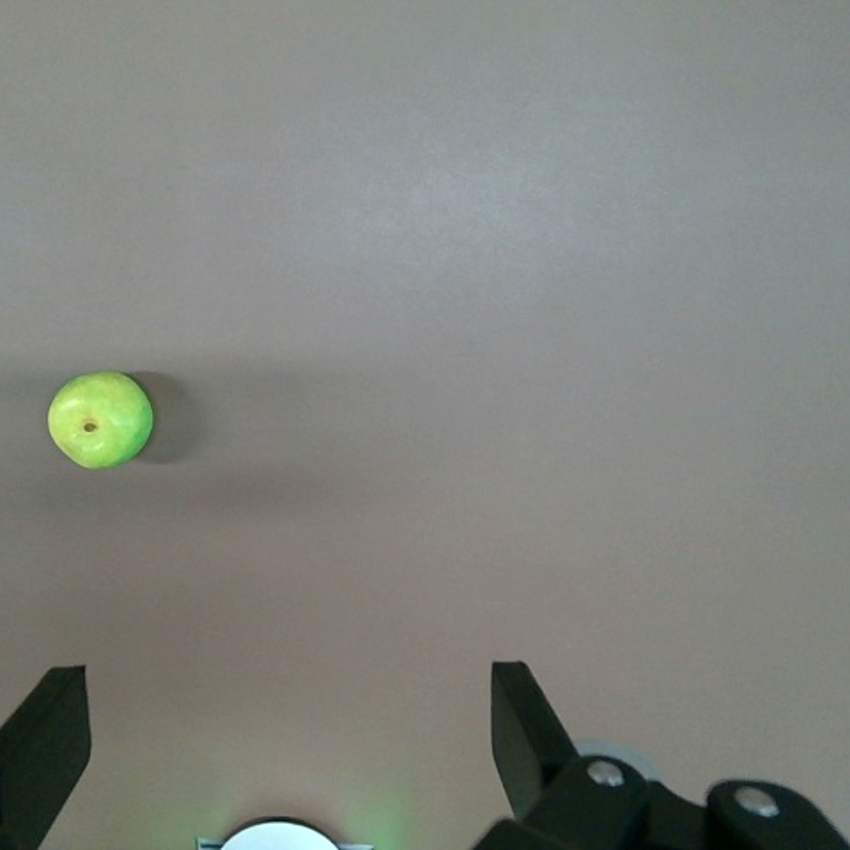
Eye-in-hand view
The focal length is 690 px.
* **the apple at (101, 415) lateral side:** Left.
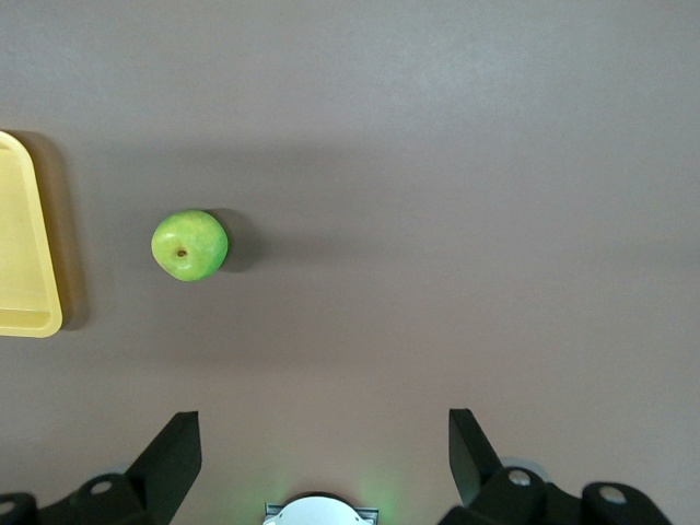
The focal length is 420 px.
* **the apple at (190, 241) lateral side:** Left.
